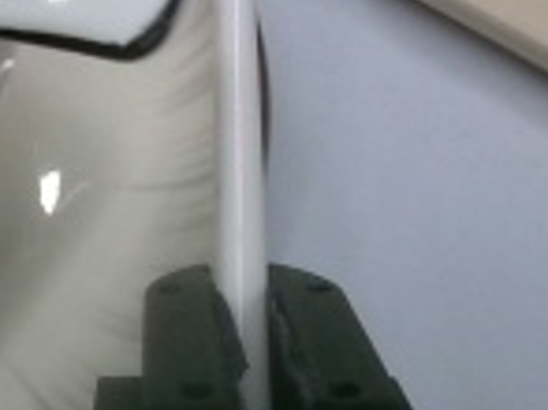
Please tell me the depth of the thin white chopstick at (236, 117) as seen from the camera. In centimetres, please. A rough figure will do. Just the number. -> 13
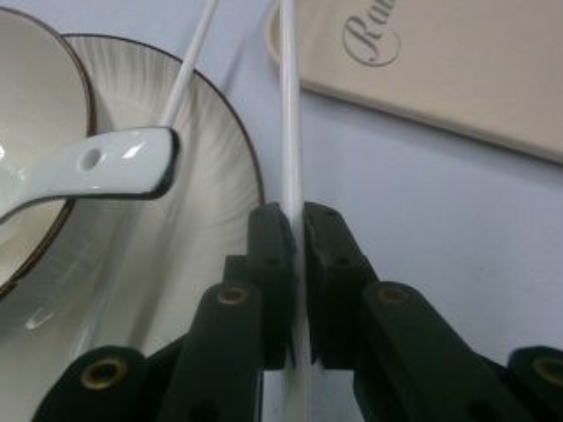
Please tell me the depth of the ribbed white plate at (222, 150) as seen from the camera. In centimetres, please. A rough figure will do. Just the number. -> 16
